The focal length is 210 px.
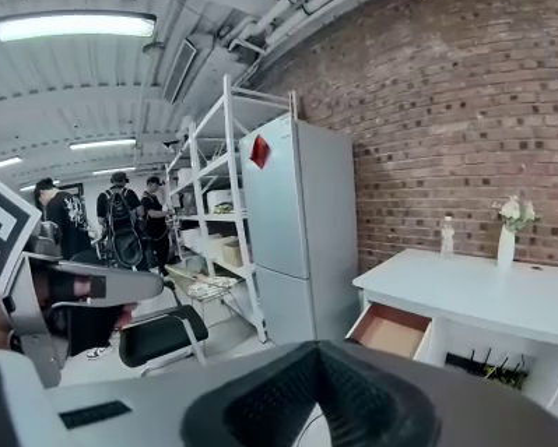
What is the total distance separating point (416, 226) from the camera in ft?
3.534

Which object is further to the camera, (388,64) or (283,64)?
(283,64)

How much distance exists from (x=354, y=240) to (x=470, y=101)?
1077mm

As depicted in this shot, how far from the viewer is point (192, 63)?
1896 mm

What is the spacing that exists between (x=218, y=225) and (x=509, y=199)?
9.176 ft

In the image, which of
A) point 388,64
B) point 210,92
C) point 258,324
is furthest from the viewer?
point 210,92

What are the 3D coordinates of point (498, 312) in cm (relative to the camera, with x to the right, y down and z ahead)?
(65.2, 26.9, 39.7)

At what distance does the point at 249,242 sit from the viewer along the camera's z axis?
153.7cm

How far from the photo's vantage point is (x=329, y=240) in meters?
1.179

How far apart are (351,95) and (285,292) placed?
4.525 ft

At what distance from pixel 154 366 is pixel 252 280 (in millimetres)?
1031

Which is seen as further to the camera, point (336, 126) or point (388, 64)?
point (336, 126)

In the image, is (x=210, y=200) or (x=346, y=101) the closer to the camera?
(x=346, y=101)

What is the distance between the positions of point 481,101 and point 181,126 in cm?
285.2

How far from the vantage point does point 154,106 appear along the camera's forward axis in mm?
3134

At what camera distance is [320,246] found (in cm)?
113.1

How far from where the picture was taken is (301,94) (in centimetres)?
167.0

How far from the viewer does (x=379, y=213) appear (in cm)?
126.9

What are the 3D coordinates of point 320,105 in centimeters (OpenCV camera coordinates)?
(30.0, -92.9, 151.9)

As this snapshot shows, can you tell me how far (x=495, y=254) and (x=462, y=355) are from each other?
2.093ft

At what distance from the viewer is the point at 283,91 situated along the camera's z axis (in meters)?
1.850

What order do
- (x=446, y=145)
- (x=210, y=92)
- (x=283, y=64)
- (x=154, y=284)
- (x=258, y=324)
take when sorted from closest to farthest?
(x=154, y=284)
(x=446, y=145)
(x=258, y=324)
(x=283, y=64)
(x=210, y=92)

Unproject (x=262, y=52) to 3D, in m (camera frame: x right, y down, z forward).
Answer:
(-0.208, -1.553, 1.667)
